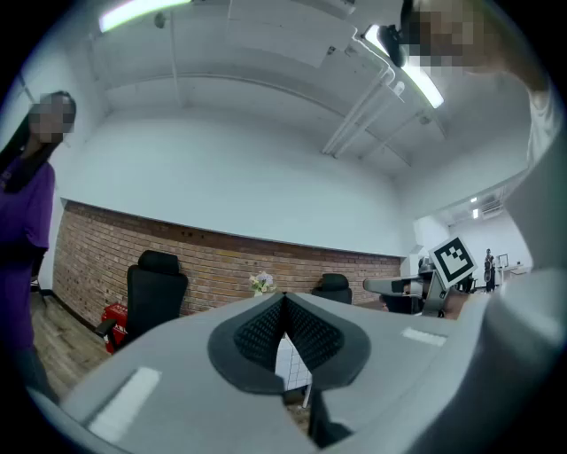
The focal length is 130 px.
From the camera's point of view, is the spot at x=232, y=201 more than 2 m away? Return a boolean.
=> False
From the camera's point of view, is the spot at x=326, y=145 more than 3 m away? Return a boolean.
=> False
From the camera's point of view, is the spot at x=303, y=108 more than 0.72 m away? Return a boolean.
=> True
From the camera's point of view, is the spot at x=192, y=237 more than 2 m away? Return a boolean.
=> False
From the camera's point of view, is the spot at x=296, y=236 more than 2.8 m away? Return a boolean.
=> False
From the camera's point of view, is the spot at x=283, y=116 more than 0.87 m away? Return a boolean.
=> True
